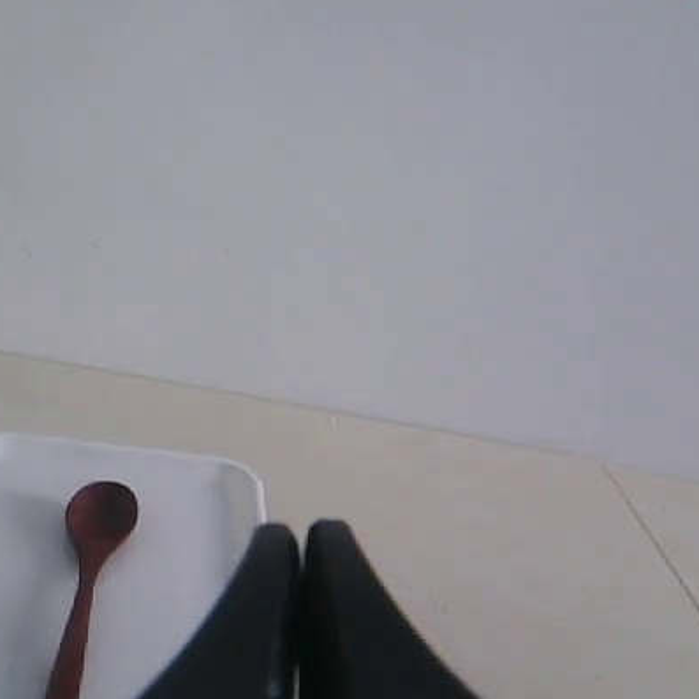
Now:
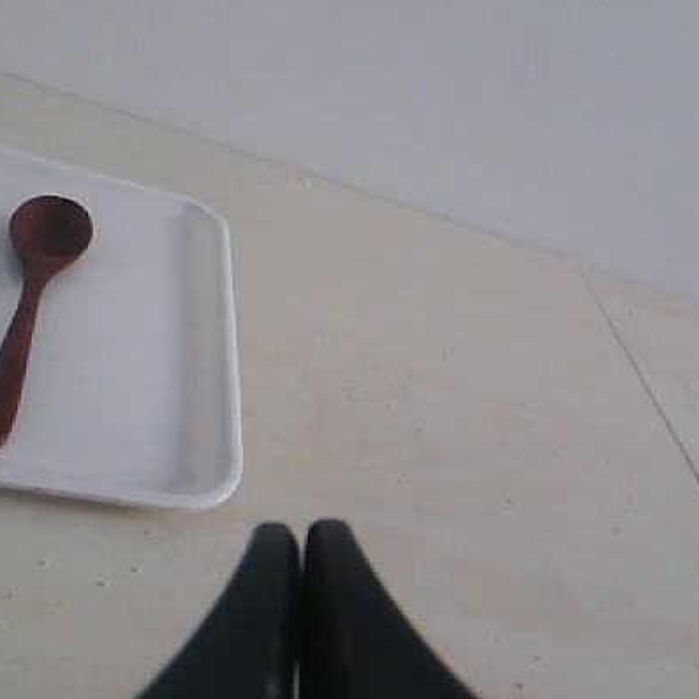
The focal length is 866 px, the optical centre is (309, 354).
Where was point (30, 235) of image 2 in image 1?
[84, 522]
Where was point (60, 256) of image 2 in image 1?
[111, 539]
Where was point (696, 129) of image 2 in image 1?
[685, 334]
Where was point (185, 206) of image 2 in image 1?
[221, 467]
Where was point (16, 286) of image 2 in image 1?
[73, 574]
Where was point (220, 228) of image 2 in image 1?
[254, 484]
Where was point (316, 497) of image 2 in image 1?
out of view
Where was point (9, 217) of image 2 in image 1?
[64, 508]
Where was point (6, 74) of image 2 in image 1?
[57, 364]
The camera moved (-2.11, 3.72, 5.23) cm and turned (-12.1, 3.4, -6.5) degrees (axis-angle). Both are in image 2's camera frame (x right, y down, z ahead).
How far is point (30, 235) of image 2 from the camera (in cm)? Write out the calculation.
Match in image 1: (84, 522)
Lens distortion: small
Without the rotation = (84, 522) rotated by (12.1, -3.4, 6.5) degrees = (25, 309)
Disparity in y = 309 - 235 = 74 px
Pixels from centre = 309 - 354 = -45 px
Depth = (focal length * move down - pixels from centre * move ahead) / disparity = (866 * 3.72 - (-45) * 5.23) / 74 = (3221.52 - (-235.35)) / 74 = 3456.87 / 74 = 46.7 cm
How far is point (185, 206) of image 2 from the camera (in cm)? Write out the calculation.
Match in image 1: (221, 467)
Lens distortion: small
Without the rotation = (221, 467) rotated by (12.1, -3.4, 6.5) degrees = (167, 270)
Disparity in y = 270 - 206 = 64 px
Pixels from centre = 270 - 354 = -84 px
Depth = (focal length * move down - pixels from centre * move ahead) / disparity = (866 * 3.72 - (-84) * 5.23) / 64 = (3221.52 - (-439.32)) / 64 = 3660.84 / 64 = 57.2 cm
